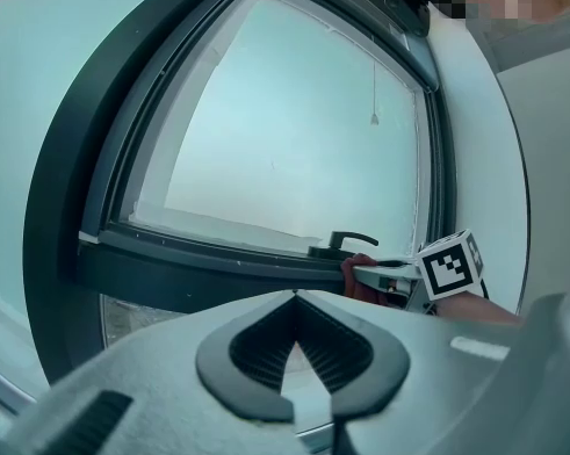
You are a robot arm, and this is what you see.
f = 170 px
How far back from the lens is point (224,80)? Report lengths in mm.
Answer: I'd say 278 millimeters.
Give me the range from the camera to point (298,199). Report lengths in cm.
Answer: 35.6 centimeters or so.
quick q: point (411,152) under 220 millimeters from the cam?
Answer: No.
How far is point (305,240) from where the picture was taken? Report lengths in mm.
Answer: Somewhere near 366 millimeters.
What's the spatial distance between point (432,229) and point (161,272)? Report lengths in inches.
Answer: About 28.0 inches, straight-line.
